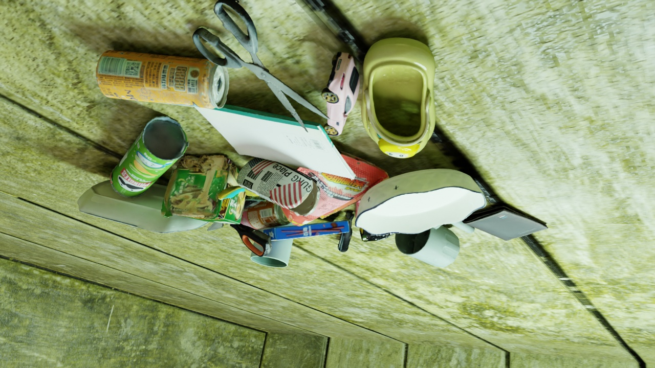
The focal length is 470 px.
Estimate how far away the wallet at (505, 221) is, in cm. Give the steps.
Edge pixels: (463, 220), (547, 227)
True size across the view ≈ 15.2 cm
Size in pixels = √((547 - 463)² + (227 - 220)²) = 84 px
Depth = focal length · true size / size in pixels = 470 · 15.2 / 84 = 85.0 cm
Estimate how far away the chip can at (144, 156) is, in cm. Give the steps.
Edge pixels: (178, 122), (123, 196)
True size across the view ≈ 15.4 cm
Size in pixels = √((178 - 123)² + (196 - 122)²) = 92 px
Depth = focal length · true size / size in pixels = 470 · 15.4 / 92 = 78.7 cm
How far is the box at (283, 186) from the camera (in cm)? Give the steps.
Edge pixels: (242, 167), (317, 203)
True size across the view ≈ 13.0 cm
Size in pixels = √((317 - 242)² + (203 - 167)²) = 83 px
Depth = focal length · true size / size in pixels = 470 · 13.0 / 83 = 73.6 cm
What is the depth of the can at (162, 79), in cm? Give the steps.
Edge pixels: (95, 72), (228, 86)
True size across the view ≈ 16.2 cm
Size in pixels = √((228 - 95)² + (86 - 72)²) = 134 px
Depth = focal length · true size / size in pixels = 470 · 16.2 / 134 = 56.8 cm
